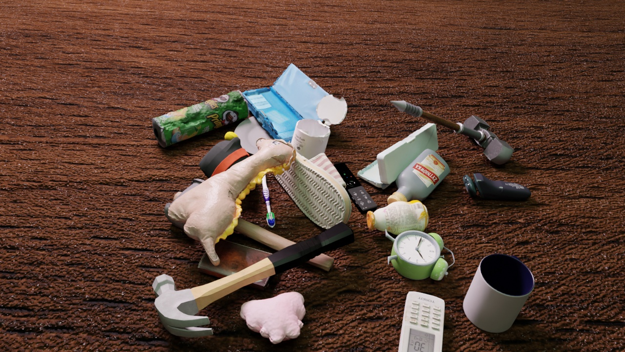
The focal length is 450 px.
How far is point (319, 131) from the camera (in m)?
0.917
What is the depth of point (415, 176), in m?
0.890
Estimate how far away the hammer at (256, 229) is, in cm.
81.3
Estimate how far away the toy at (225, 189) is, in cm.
79.3
